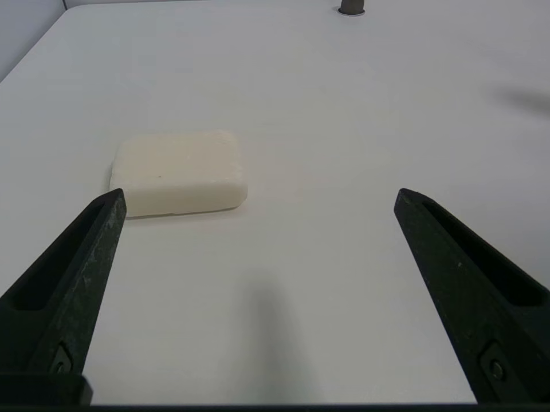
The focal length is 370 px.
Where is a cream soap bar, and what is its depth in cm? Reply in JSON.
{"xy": [178, 171], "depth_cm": 23.0}
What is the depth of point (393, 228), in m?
0.227
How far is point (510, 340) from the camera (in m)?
0.075
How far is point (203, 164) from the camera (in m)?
0.235
